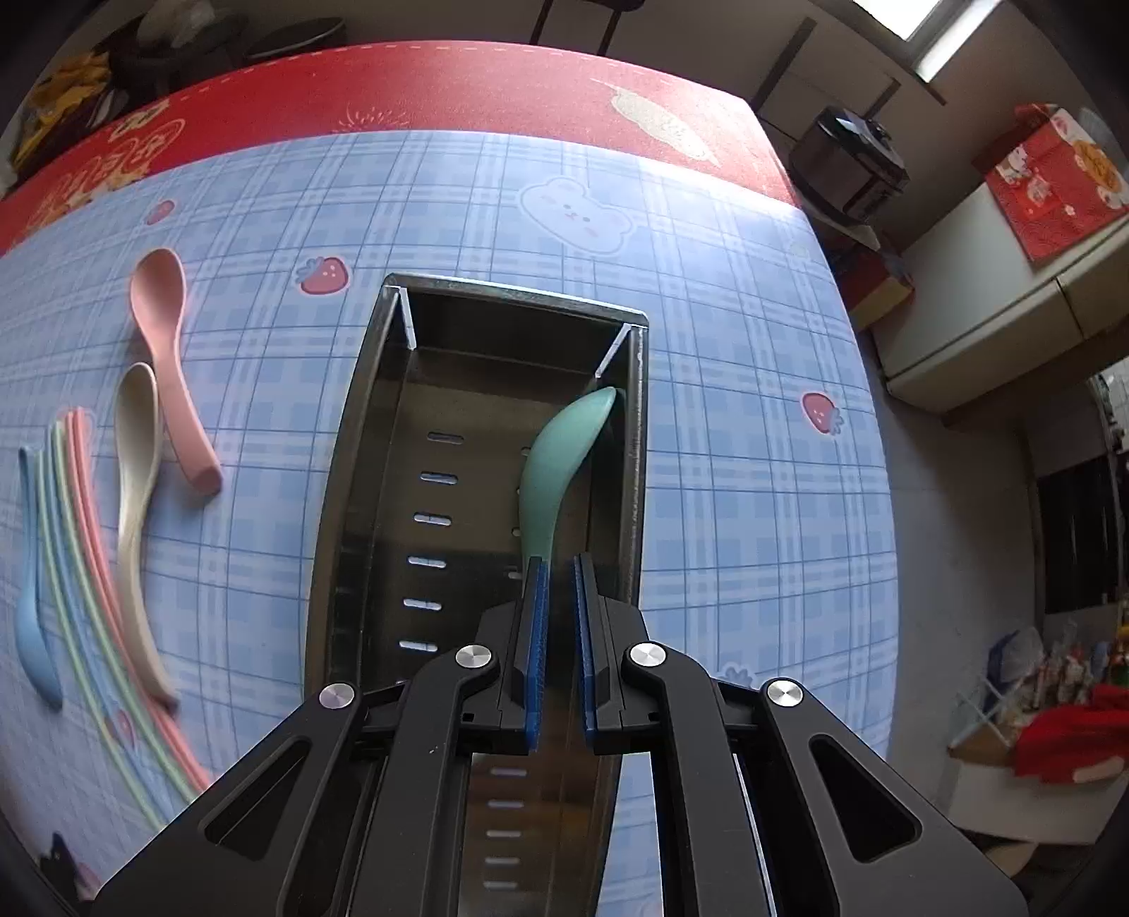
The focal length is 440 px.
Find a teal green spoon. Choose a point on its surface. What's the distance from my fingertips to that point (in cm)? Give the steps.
Where the fingertips would meet: pixel (560, 589), depth ≈ 12.9 cm
Teal green spoon: pixel (558, 450), depth ≈ 14.2 cm
Forward = object depth - fingertip depth = 14.2 - 12.9 = 1.3 cm
Right of the fingertips ≈ -0.1 cm
Down from the fingertips ≈ -4.3 cm
Straight-line distance = sqrt(forward^2 + right^2 + down^2) = sqrt(1.3^2 + (-0.1)^2 + (-4.3)^2) = 4.5 cm
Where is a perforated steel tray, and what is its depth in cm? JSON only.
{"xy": [464, 367], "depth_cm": 17.2}
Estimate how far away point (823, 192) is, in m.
0.736
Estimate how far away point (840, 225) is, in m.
0.784
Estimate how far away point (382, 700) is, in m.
0.072
